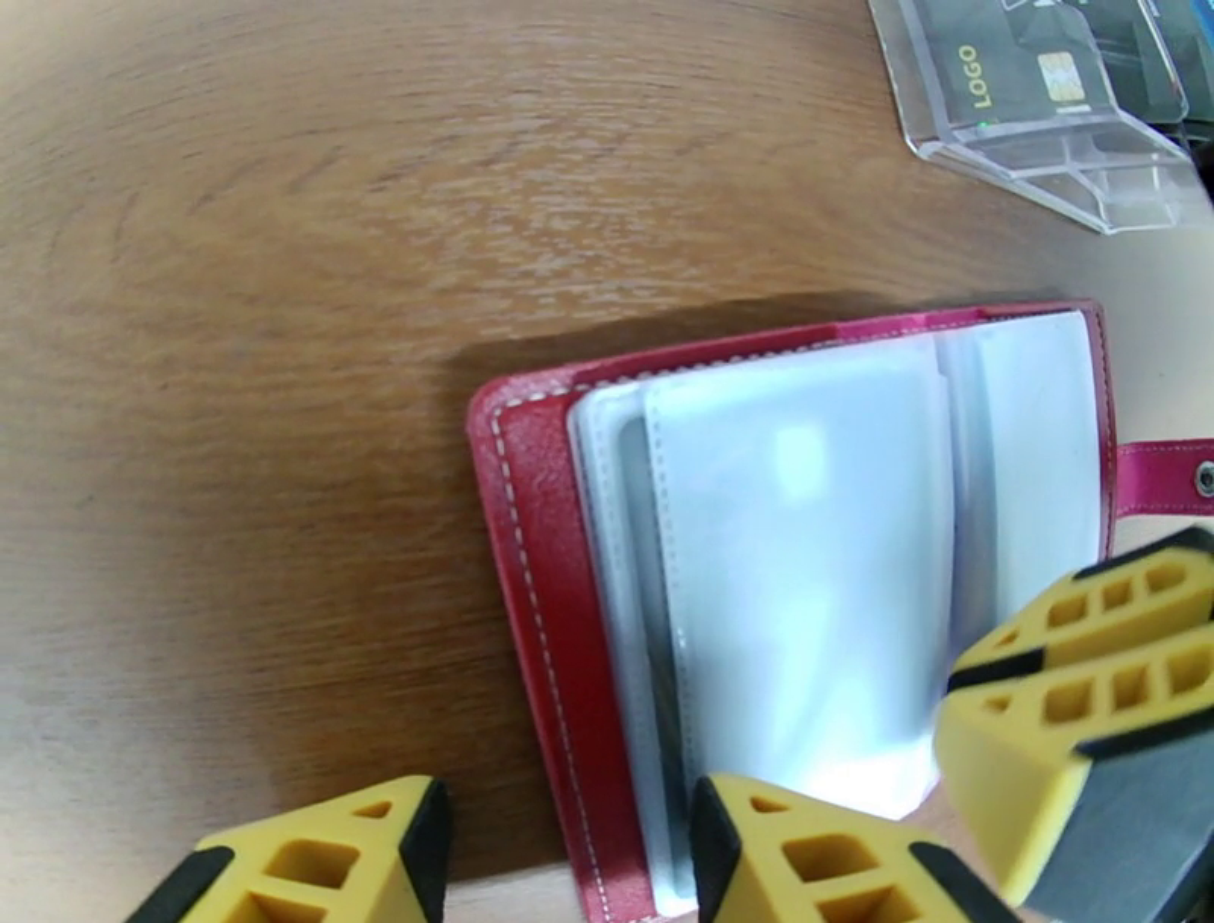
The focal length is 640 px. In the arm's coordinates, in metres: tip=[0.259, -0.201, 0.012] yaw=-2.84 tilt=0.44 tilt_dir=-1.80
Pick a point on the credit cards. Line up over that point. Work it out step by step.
Credit cards: pixel (996, 69)
Spot straight below the gripper: (595, 787)
Error right in the image: about 0.078 m
Error up in the image: about 0.129 m
Image right, in the arm's axes = (cos(yaw), sin(yaw)) = (cos(-2.84), sin(-2.84)) = (-0.955, -0.297)
Image up, in the arm's axes = (-sin(yaw), cos(yaw)) = (0.297, -0.955)
Move = error right * image right + error up * image up = 0.078 * (-0.955, -0.297) + 0.129 * (0.297, -0.955) = (-0.036, -0.146) m
New position = tip + move = (0.259, -0.201) + (-0.036, -0.146) = (0.223, -0.347) m
Distance to move = sqrt((-0.036)^2 + (-0.146)^2) = 0.150 m
Lined up already (within 0.02 m)? 0.150 >= 0.02, so no
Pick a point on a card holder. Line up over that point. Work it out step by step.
Card holder: pixel (531, 501)
Spot straight below the gripper: (595, 787)
Error right in the image: about -0.009 m
Error up in the image: about 0.045 m
Image right, in the arm's axes = (cos(yaw), sin(yaw)) = (cos(-2.84), sin(-2.84)) = (-0.955, -0.297)
Image up, in the arm's axes = (-sin(yaw), cos(yaw)) = (0.297, -0.955)
Move = error right * image right + error up * image up = -0.009 * (-0.955, -0.297) + 0.045 * (0.297, -0.955) = (0.022, -0.040) m
New position = tip + move = (0.259, -0.201) + (0.022, -0.040) = (0.281, -0.241) m
Distance to move = sqrt(0.022^2 + (-0.040)^2) = 0.046 m
Lined up already (within 0.02 m)? 0.046 >= 0.02, so no
